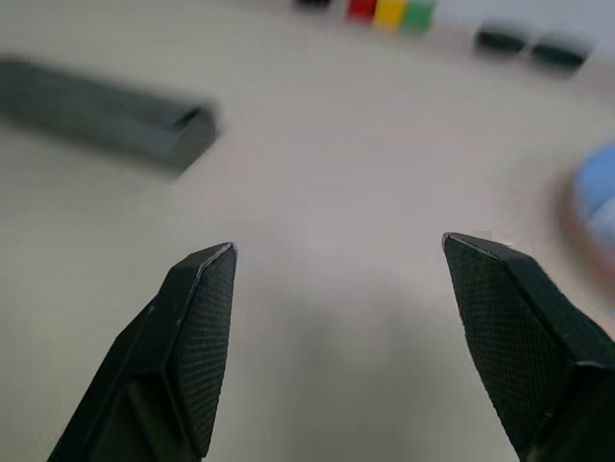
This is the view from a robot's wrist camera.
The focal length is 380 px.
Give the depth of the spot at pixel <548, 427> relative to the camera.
6.1 centimetres
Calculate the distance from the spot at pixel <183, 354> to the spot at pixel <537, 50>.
59.8 centimetres
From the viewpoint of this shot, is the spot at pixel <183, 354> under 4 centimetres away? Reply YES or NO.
NO
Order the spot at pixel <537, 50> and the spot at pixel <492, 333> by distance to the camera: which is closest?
The spot at pixel <492, 333>
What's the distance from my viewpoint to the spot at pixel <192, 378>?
6.5 centimetres
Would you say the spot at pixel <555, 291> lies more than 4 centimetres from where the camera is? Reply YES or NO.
YES
